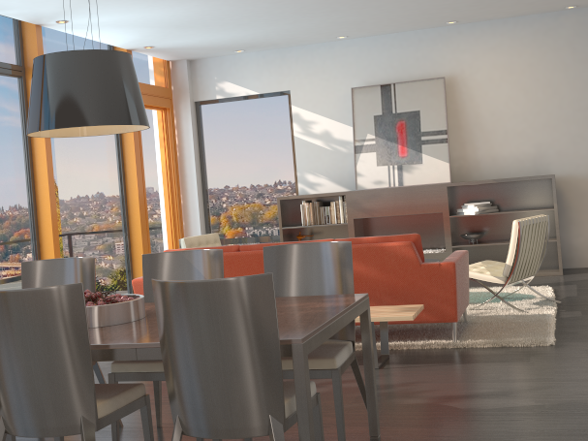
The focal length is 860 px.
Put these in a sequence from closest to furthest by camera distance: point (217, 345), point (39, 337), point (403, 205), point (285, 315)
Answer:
point (217, 345)
point (39, 337)
point (285, 315)
point (403, 205)

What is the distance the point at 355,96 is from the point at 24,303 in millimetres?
8288

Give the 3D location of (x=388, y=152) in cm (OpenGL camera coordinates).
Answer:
(120, 86, -1085)

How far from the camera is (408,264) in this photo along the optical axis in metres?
6.29

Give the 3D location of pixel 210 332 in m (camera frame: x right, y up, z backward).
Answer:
(-0.29, -0.39, -3.02)

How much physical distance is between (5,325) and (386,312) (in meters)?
3.20

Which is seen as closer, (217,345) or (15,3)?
(217,345)

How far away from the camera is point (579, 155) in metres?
10.5

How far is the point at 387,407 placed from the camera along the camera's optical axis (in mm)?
4819

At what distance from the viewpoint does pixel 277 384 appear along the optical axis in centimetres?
309

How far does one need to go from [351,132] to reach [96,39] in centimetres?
350

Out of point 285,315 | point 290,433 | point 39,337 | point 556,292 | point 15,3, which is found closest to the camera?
point 39,337

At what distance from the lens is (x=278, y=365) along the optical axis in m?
3.09

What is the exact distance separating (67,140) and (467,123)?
193 inches

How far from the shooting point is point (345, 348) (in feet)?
13.6

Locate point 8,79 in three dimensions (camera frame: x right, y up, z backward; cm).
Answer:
(-286, 141, -853)

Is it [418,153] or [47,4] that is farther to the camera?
[418,153]

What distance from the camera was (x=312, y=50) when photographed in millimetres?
11361

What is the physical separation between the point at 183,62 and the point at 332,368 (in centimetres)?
851

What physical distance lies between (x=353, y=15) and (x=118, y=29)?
2609 mm

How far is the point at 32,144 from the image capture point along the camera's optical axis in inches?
346

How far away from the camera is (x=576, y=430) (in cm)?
412

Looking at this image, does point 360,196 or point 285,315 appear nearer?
point 285,315
